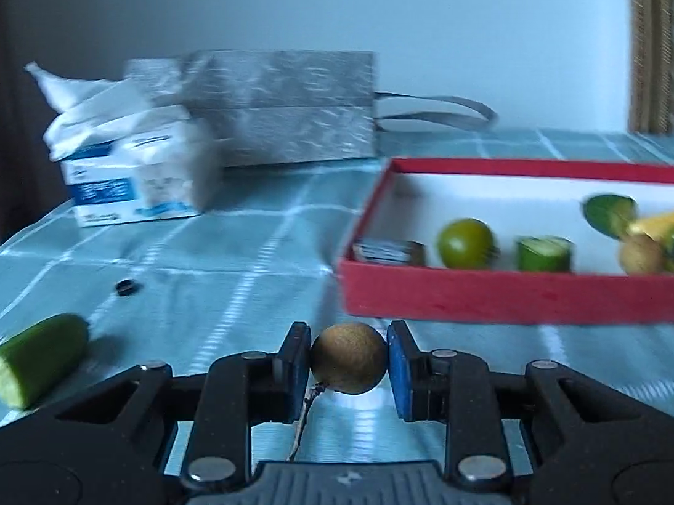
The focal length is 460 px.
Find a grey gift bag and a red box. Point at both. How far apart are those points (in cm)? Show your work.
Grey gift bag: pixel (272, 106), depth ≈ 48.2 cm
Red box: pixel (522, 197), depth ≈ 36.9 cm
Gap in the image plane ≈ 25.1 cm
Depth gap = 48.2 - 36.9 = 11.3 cm
Straight-line distance = √(gap in the image plane² + depth gap²) = √(25.1² + 11.3²) = 27.5 cm
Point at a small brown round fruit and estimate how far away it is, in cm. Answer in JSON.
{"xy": [347, 358], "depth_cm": 12.2}
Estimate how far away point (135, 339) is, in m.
0.238
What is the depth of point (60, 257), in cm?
33.1
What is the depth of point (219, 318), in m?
0.253
